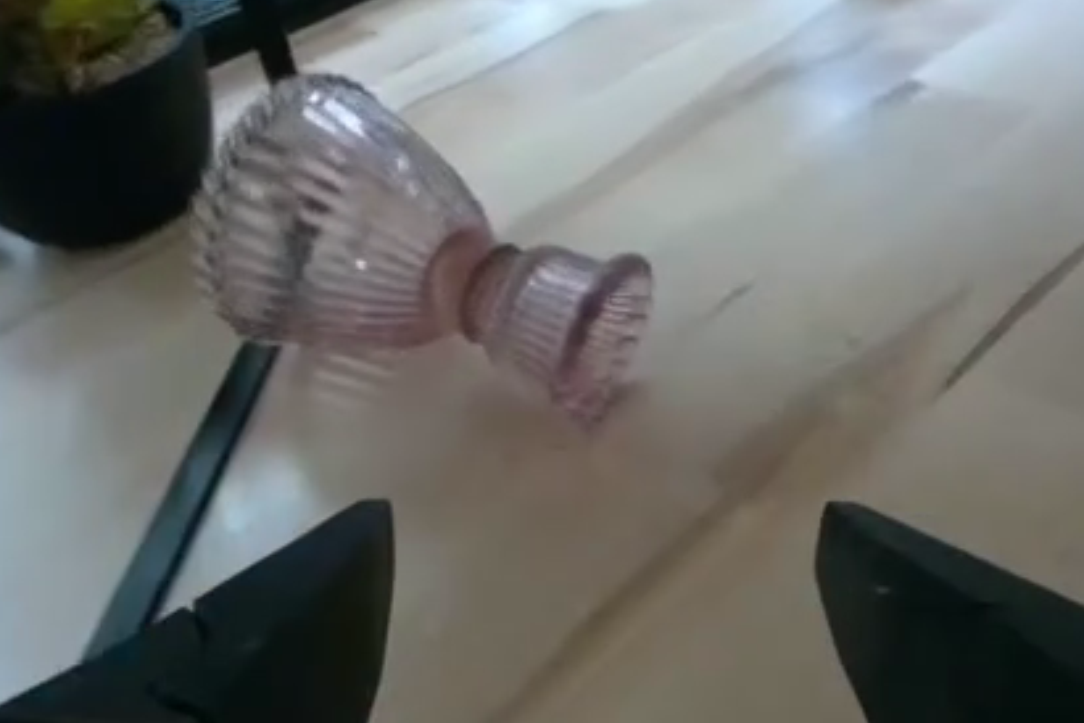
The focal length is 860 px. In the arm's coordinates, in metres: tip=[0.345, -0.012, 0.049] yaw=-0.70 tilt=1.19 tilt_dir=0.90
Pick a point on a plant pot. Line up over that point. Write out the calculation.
Plant pot: pixel (64, 130)
Where the gripper would land: (613, 721)
Gap right in the image ≈ -0.153 m
Gap up in the image ≈ 0.172 m
Image right, in the arm's axes = (cos(yaw), sin(yaw)) = (cos(-0.70), sin(-0.70)) = (0.765, -0.644)
Image up, in the arm's axes = (-sin(yaw), cos(yaw)) = (0.644, 0.765)
Move = gap right * image right + gap up * image up = -0.153 * (0.765, -0.644) + 0.172 * (0.644, 0.765) = (-0.006, 0.230) m
Target = tip + move = (0.345, -0.012) + (-0.006, 0.230) = (0.339, 0.218) m
Length of the move = sqrt((-0.006)^2 + 0.230^2) = 0.230 m
Lined up before the move (within 0.02 m)? 0.230 >= 0.02, so no
